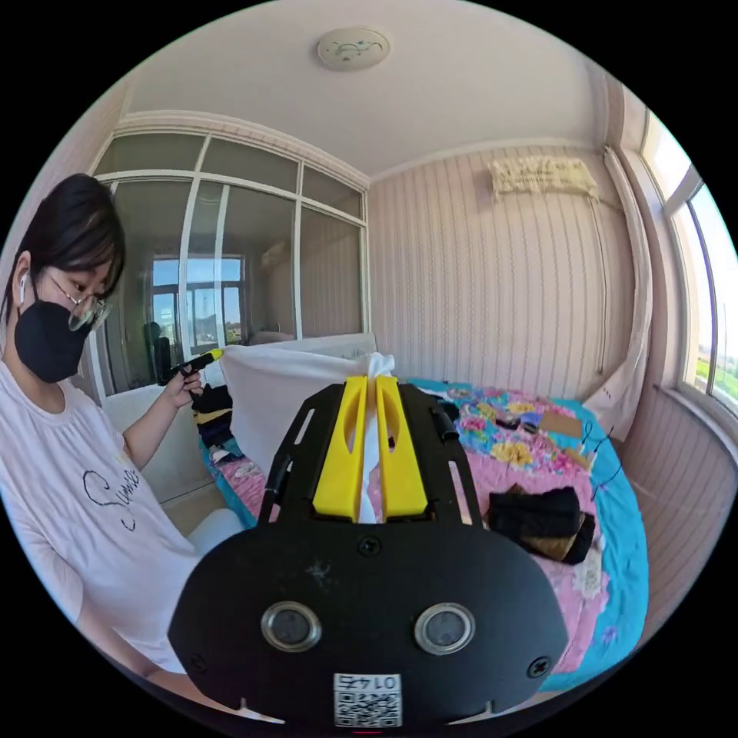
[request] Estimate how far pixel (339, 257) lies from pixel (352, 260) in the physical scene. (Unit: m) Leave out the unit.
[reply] 0.17
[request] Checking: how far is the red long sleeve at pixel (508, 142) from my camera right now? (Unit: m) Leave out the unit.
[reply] No red long sleeve in view
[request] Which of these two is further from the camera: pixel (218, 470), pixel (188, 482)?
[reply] pixel (188, 482)
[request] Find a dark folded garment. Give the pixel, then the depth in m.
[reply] (537, 523), 0.40 m
